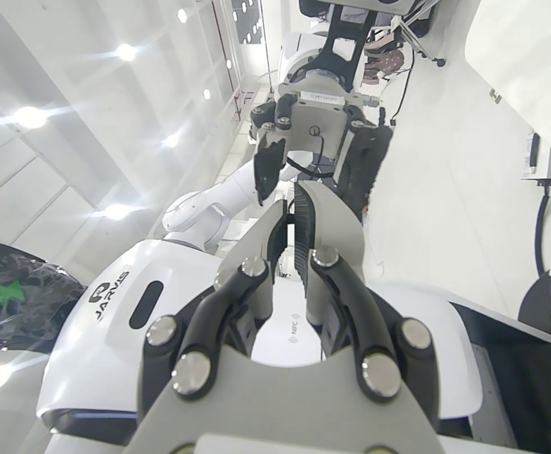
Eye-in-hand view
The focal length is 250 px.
[request] Work out how far point (205, 211) is from the tiny white label located at (323, 98). Reply in plain English.
[reply] Taking depth into account, point (205, 211) and the tiny white label located at (323, 98) are 0.45m apart.
[request] If you measured from the camera, would the tiny white label located at (323, 98) or point (208, 220) be closer? Reply in plain English.
[reply] Looking at the tiny white label located at (323, 98) and point (208, 220), the camera sits closer to the tiny white label located at (323, 98).
[request] Measure the straight-line distance from point (113, 149) to point (208, 220). Reply in plain English.
[reply] distance from point (113, 149) to point (208, 220) is roughly 4.94m
[request] From where this photo was taken, how far away is point (76, 103)? Reply in plain English.
[reply] The estimated depth of point (76, 103) from the camera is 3.86m.
